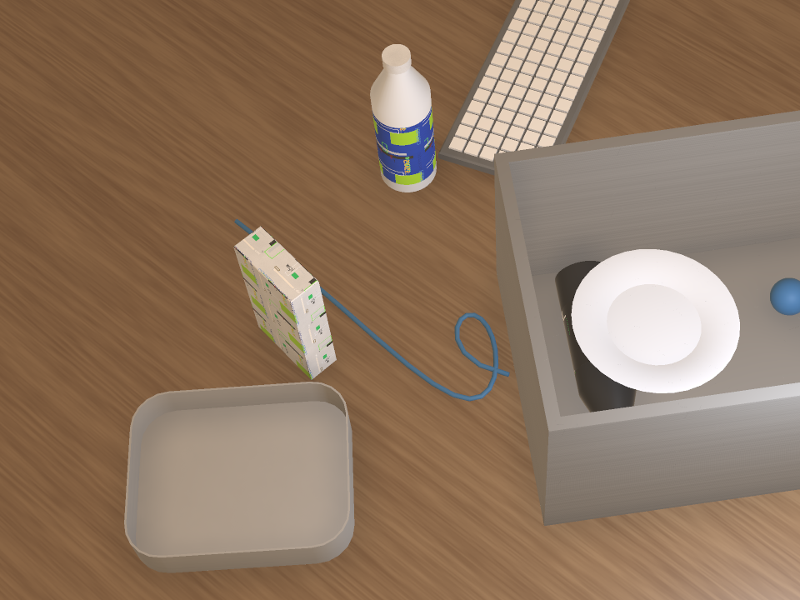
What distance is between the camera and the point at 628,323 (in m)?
1.445

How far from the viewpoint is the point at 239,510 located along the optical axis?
143.8 cm

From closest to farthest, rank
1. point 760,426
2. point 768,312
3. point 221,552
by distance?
1. point 760,426
2. point 221,552
3. point 768,312

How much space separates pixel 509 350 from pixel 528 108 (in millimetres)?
313

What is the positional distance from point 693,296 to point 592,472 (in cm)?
25.4

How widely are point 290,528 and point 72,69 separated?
680mm

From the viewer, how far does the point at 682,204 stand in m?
1.470

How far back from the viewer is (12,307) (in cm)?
158.4

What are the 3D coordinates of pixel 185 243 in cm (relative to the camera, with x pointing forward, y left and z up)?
(161.2, 24.4, 6.4)

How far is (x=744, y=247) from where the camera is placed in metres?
1.555

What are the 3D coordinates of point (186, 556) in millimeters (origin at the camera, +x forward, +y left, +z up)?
(1374, 207, -248)

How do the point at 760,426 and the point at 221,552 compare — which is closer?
the point at 760,426

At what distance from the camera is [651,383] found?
55.09 inches

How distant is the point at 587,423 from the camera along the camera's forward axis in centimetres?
122.2

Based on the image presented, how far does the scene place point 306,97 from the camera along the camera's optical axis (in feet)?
5.601

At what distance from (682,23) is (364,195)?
0.452 metres

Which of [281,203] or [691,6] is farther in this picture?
[691,6]

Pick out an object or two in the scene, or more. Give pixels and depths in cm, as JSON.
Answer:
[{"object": "keyboard", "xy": [532, 79], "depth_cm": 168.0}, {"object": "bottle", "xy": [403, 122], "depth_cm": 151.5}]
